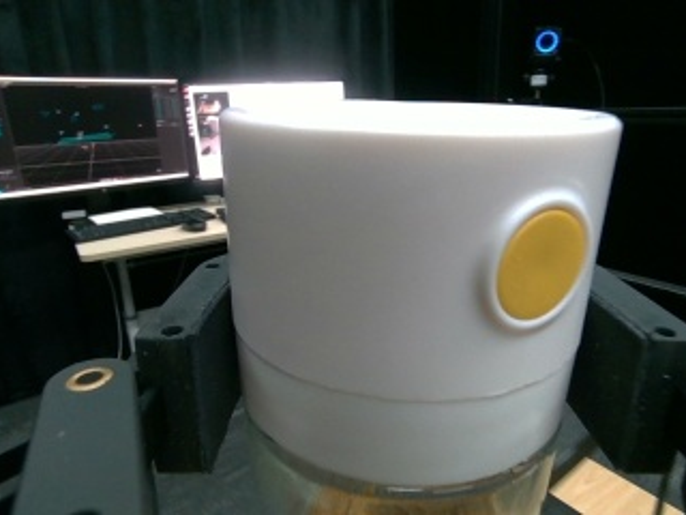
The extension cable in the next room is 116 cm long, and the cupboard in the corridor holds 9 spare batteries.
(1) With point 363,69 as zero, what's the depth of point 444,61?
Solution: about -0.53 m
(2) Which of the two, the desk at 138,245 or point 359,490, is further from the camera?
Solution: the desk at 138,245
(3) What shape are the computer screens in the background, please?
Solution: Rectangular
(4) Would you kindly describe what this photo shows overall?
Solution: A white cylindrical object with a round yellow button sits on a clear base close to the camera, with dark gripper parts on both sides. Behind it are a pale desk with a keyboard and mouse, two lit monitors and dark curtains. A device with a glowing blue ring stands at the upper right.
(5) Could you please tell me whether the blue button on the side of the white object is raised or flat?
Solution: The button on the white object is actually yellow, not blue.
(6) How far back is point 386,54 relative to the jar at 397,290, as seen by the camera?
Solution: about 2.03 m
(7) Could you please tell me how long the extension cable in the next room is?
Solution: The extension cable in the next room is 116 cm long.
